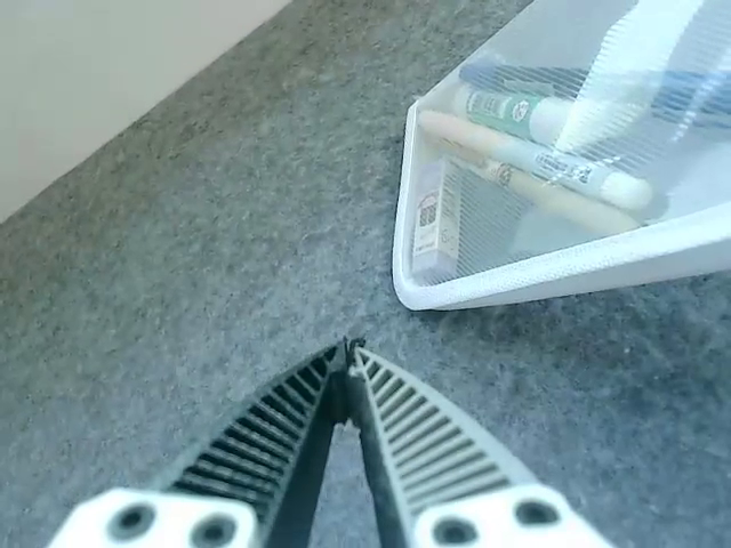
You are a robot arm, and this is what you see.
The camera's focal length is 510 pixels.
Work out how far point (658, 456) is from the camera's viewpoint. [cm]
19.8 centimetres.

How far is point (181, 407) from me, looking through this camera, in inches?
11.6 inches.

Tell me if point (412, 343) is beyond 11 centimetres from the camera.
Yes.

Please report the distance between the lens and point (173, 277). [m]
0.341 metres.

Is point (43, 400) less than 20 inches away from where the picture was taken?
Yes.

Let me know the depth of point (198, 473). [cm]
8.9 centimetres.

